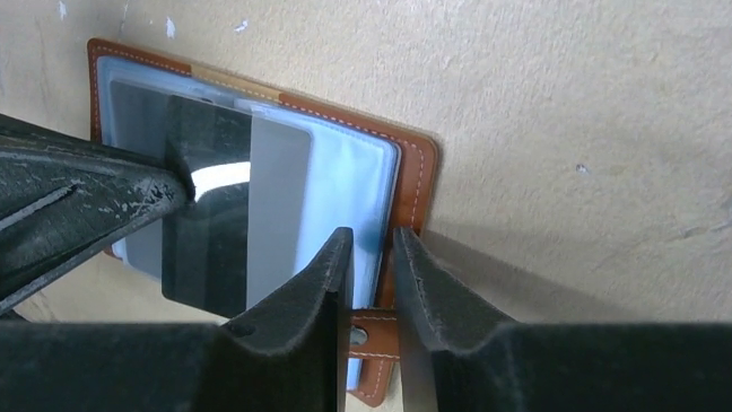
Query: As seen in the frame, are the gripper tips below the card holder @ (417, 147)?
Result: yes
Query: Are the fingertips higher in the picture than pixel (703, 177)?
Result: no
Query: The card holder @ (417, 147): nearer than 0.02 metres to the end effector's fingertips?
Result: no
